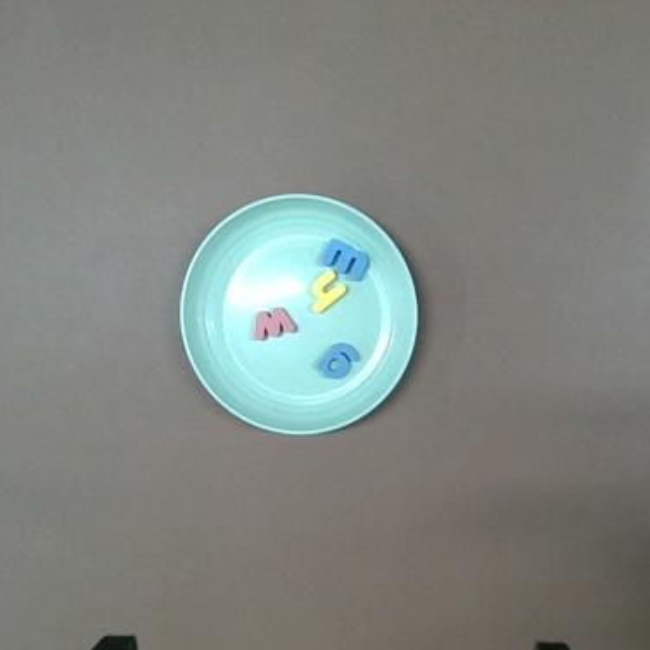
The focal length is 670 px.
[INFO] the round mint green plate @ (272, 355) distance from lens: 58.7 centimeters
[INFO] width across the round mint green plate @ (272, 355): 19.9 centimeters
